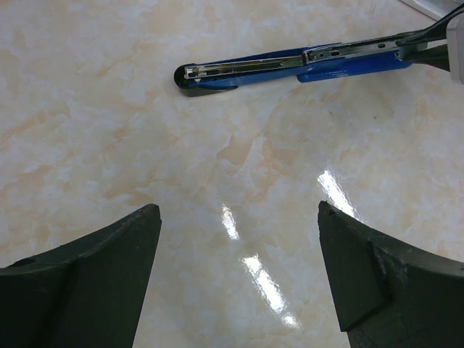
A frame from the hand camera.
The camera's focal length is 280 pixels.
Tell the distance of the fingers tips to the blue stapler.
9.4 inches
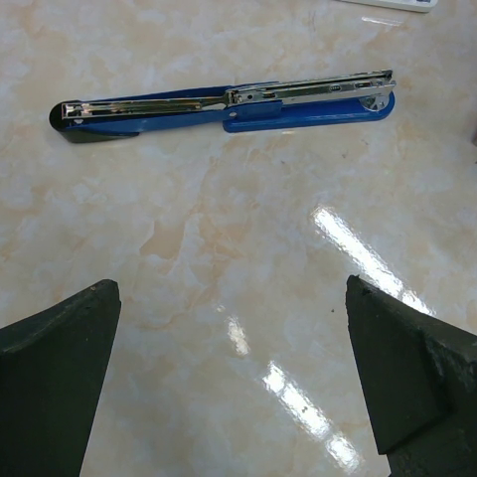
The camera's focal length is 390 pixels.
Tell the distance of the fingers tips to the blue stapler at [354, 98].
10.0 inches
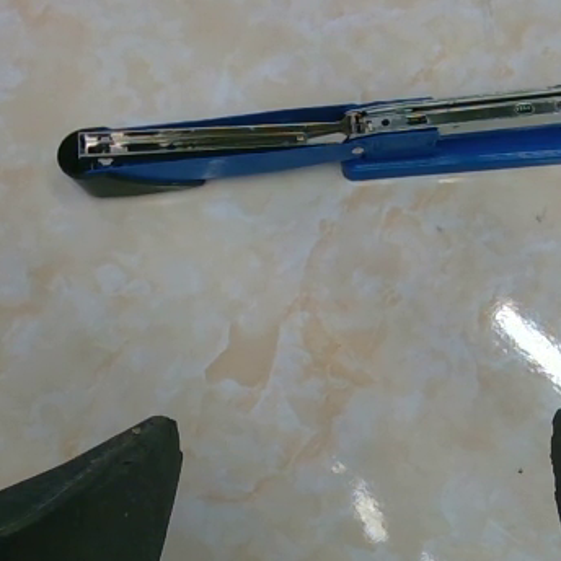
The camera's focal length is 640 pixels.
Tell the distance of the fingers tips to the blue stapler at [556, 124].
9.8 inches
